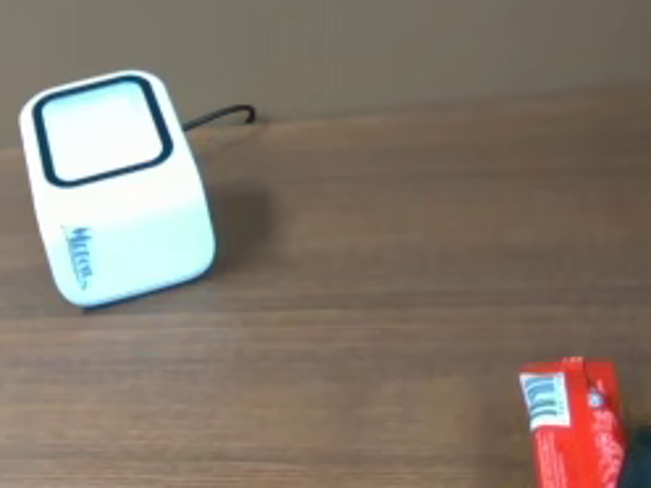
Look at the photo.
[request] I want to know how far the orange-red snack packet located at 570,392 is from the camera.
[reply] Approx. 0.296 metres
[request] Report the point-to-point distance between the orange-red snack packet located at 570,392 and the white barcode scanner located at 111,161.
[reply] Approx. 0.260 metres
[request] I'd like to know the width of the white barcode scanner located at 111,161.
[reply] Approx. 0.089 metres
